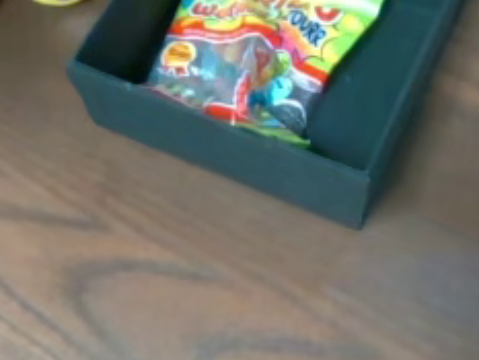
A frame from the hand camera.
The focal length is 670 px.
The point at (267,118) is 2 centimeters above the table.
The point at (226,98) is 3 centimeters above the table.
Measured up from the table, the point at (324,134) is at 0 centimeters.
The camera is 41 centimeters above the table.
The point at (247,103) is 3 centimeters above the table.
